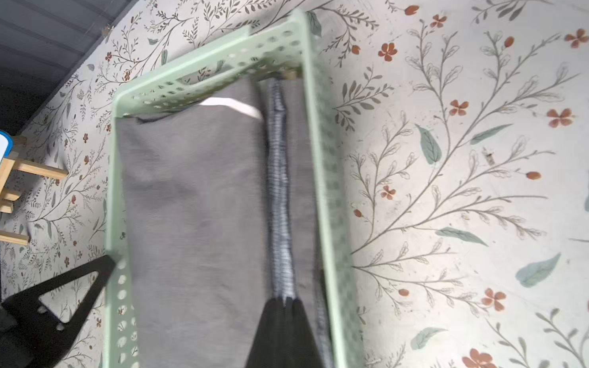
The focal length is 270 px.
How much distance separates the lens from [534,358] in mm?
205

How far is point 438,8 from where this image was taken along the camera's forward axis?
0.784ft

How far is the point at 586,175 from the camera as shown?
0.194 meters

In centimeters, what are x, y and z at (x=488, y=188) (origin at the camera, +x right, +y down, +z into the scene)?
(15.6, 0.3, 21.9)

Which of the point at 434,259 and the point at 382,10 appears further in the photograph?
the point at 382,10

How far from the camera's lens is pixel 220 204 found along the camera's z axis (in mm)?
268

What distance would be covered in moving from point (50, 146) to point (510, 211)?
2.528 feet

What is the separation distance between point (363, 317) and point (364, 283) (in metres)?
0.028

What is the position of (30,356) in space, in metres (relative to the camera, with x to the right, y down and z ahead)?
(-0.207, 0.126, 0.215)

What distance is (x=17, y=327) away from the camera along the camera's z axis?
222 mm

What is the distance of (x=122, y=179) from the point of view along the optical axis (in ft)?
0.998

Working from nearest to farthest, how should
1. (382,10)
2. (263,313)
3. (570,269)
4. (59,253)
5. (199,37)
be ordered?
(263,313), (570,269), (382,10), (199,37), (59,253)

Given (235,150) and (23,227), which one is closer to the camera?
(235,150)

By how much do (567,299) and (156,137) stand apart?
38.0 cm

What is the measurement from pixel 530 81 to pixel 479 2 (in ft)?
0.254

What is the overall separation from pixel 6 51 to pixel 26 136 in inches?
8.91

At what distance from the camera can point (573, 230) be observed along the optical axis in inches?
7.74

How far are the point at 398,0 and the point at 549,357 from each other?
11.73 inches

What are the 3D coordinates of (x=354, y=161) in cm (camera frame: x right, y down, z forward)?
(6.0, -2.2, 26.8)

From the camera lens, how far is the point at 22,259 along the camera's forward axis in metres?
0.572

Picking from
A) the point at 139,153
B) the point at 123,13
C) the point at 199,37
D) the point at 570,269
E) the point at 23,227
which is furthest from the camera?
the point at 23,227

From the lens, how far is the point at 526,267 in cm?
20.8
